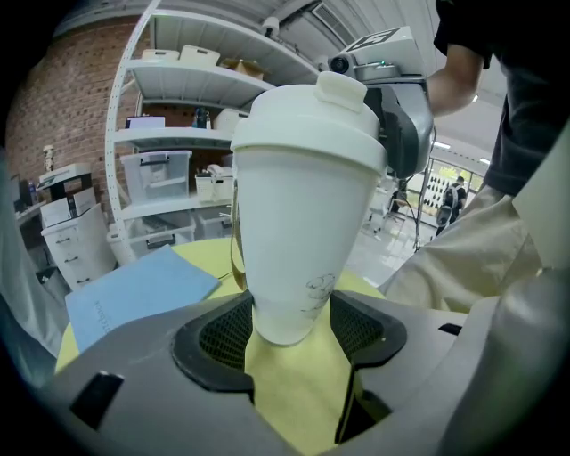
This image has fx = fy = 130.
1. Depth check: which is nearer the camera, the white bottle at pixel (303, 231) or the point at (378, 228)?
the white bottle at pixel (303, 231)
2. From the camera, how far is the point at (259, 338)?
~122 mm
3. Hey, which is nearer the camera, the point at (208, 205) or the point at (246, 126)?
the point at (246, 126)
